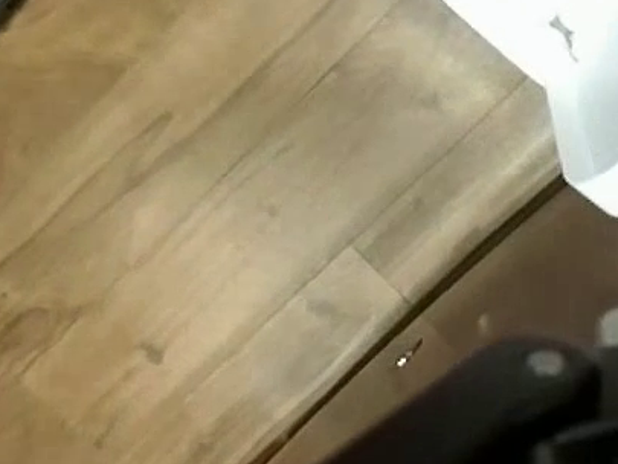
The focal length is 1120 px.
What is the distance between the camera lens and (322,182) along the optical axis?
131.2cm

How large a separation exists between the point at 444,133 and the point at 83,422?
0.590 m

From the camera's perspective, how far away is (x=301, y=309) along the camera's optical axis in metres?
1.366

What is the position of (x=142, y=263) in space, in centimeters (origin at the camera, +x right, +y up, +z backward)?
(-18.7, -3.6, -140.6)

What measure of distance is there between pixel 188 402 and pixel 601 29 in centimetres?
96.8

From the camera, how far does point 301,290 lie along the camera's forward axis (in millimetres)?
1358

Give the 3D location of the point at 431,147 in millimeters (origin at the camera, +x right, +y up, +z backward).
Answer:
(137, 95, -1263)

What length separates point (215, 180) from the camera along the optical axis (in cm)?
134.9

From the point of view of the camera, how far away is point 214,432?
1446mm

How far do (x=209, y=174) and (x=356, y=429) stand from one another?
0.394m

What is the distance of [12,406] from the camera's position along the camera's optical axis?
4.970ft

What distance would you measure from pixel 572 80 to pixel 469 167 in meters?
0.699

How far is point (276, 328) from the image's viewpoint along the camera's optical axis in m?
1.381

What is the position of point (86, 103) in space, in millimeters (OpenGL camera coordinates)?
(-243, 148, -1363)

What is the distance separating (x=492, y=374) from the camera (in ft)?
0.385

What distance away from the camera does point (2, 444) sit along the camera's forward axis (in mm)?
1534
